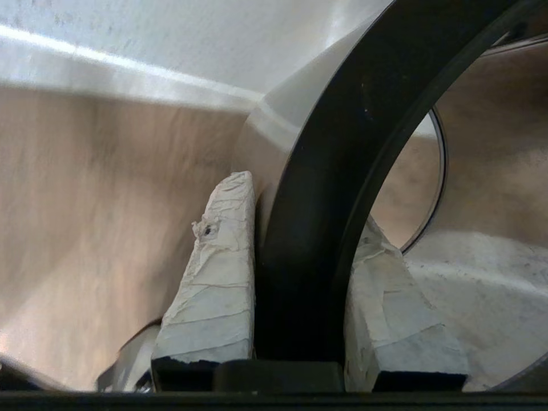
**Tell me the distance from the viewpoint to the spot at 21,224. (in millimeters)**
approx. 1180 mm

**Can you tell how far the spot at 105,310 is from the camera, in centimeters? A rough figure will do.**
approx. 106 cm

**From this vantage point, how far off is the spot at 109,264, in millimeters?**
approx. 1030 mm

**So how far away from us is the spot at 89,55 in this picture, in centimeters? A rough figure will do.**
approx. 98 cm

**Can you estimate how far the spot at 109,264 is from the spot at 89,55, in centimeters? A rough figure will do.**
approx. 59 cm

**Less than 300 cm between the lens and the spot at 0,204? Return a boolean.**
true

